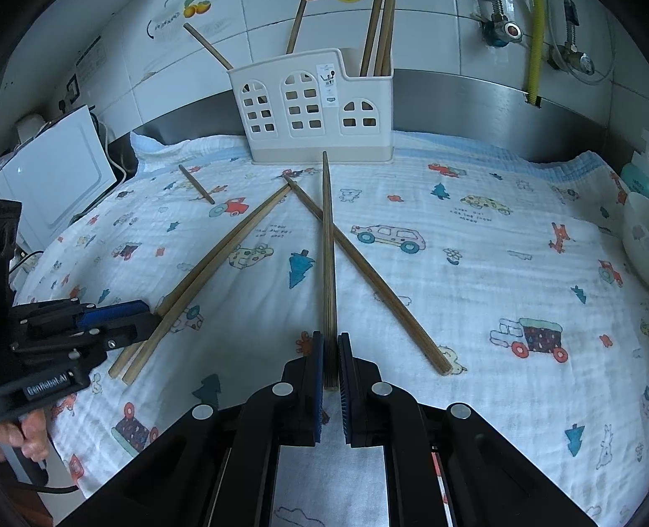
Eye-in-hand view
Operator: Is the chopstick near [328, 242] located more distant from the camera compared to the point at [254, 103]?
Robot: Nope.
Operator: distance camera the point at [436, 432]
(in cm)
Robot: 6.2 cm.
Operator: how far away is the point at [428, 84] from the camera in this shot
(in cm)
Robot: 28.2 cm.
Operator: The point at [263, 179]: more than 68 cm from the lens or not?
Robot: Nope.
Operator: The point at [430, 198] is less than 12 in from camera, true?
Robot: Yep.
